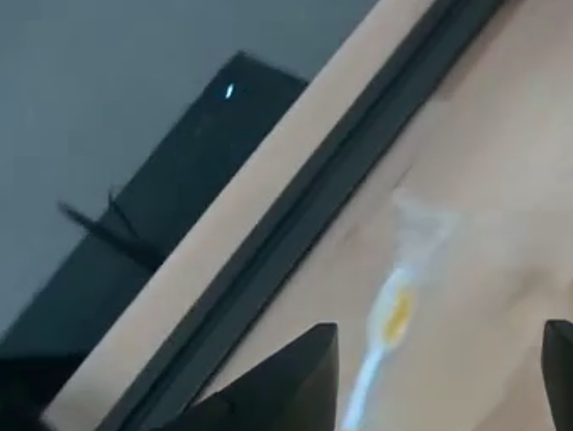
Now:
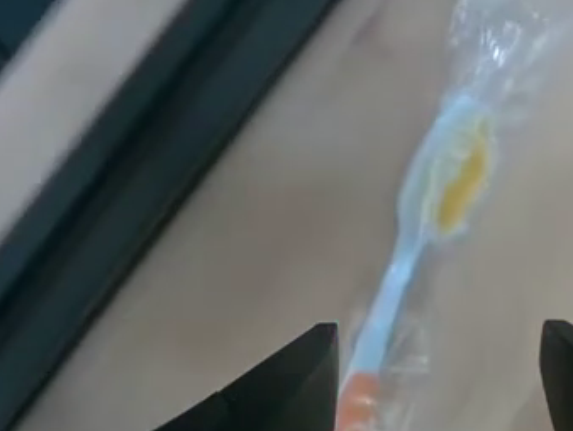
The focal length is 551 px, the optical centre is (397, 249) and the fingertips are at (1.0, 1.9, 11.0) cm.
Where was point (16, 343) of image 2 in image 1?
[152, 415]
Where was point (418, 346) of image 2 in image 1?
[380, 415]
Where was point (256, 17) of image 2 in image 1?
[288, 234]
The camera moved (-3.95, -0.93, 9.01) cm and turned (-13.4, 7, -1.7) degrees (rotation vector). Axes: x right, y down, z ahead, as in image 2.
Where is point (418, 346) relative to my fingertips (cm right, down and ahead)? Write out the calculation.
Same point in image 1: (380, 415)
Lens distortion: small
Without the rotation = (380, 415) rotated by (13.4, -7, 1.7) degrees = (311, 281)
Shift in x = 311 - 418 = -107 px
Pixels from centre = 311 - 397 = -86 px
Depth = (focal length × move right - pixels from centre × move ahead) / shift = (551 × (-3.95) - (-86) × 9.01) / (-107) = (-2176.45 - (-774.86)) / (-107) = -1401.59 / (-107) = 13.1 cm
Right of the camera = (x - centre x) × depth / focal length = (418 - 397) × 13.1 / 551 = 0.5 cm
Down from the camera = (y - centre y) × depth / focal length = (346 - 249) × 13.1 / 551 = 2.3 cm
From the fingertips = (right, down, depth) - fingertips = (0.5, 2.3, 13.1) - (1.0, 1.9, 11.0) = (-0.5, 0.4, 2.1) cm
Between the fingers? no
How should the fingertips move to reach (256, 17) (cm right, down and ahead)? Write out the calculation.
Same point in image 1: (288, 234)
Lens distortion: small
Without the rotation = (288, 234) rotated by (13.4, -7, 1.7) degrees = (213, 94)
Shift in y = 94 - 17 = 77 px
Pixels from centre = 94 - 249 = -155 px
Depth = (focal length × move down - pixels from centre × move ahead) / shift = (551 × (-0.93) - (-155) × 9.01) / 77 = (-512.43 - (-1396.55)) / 77 = 884.12 / 77 = 11.5 cm
Right of the camera = (x - centre x) × depth / focal length = (256 - 397) × 11.5 / 551 = -2.9 cm
Down from the camera = (y - centre y) × depth / focal length = (17 - 249) × 11.5 / 551 = -4.8 cm
From the fingertips = (right, down, depth) - fingertips = (-2.9, -4.8, 11.5) - (1.0, 1.9, 11.0) = (-3.9, -6.7, 0.5) cm
Between the fingers? no
